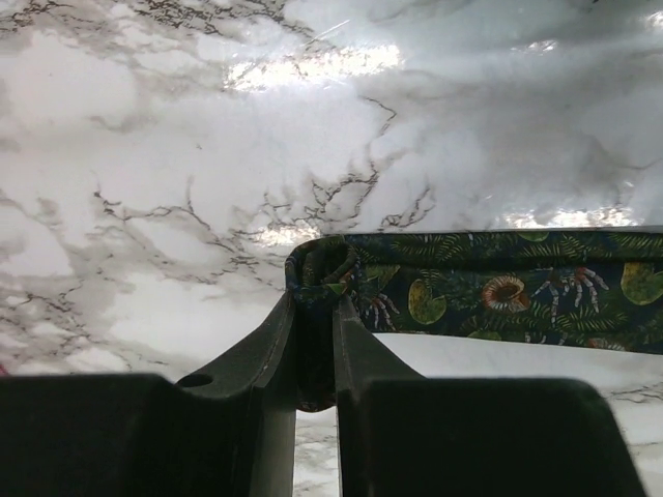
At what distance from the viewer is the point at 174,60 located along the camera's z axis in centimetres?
18.0

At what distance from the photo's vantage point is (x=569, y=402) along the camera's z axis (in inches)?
1.25

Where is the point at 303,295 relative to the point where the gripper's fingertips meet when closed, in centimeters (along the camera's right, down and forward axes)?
(-0.3, -0.6, -2.2)

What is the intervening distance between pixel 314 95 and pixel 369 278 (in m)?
0.086

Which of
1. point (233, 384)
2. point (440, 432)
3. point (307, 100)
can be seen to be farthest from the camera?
point (307, 100)

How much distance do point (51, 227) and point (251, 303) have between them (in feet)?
0.400

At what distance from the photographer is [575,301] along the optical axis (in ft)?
0.589

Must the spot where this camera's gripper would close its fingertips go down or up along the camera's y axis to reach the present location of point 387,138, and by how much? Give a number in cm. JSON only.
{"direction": "up", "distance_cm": 6.9}

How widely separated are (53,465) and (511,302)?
0.186m

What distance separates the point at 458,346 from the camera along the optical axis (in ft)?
0.680

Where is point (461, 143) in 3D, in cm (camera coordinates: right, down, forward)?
(5.4, -4.7, 17.1)

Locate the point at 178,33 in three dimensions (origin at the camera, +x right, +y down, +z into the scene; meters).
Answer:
(-0.068, -0.096, 0.175)

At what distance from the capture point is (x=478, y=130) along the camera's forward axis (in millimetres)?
168

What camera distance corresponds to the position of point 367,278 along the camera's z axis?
0.195m

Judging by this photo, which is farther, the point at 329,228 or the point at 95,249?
the point at 95,249

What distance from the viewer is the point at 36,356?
0.267 meters

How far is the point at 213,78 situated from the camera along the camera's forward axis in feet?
0.589

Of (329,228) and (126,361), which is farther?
(126,361)

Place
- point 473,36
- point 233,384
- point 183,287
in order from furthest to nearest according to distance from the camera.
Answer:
point 183,287 > point 473,36 > point 233,384

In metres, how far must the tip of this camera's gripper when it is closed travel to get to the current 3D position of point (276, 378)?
0.069

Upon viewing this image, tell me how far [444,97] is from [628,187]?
0.085m

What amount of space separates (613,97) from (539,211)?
5.0 cm

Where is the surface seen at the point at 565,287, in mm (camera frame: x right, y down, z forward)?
(103, 15, 179)

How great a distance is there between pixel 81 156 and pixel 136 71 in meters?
0.056

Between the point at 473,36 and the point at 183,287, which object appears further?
the point at 183,287

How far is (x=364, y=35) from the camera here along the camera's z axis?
16.3 centimetres

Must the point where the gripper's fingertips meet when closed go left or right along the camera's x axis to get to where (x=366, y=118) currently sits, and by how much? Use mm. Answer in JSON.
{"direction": "right", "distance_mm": 20}
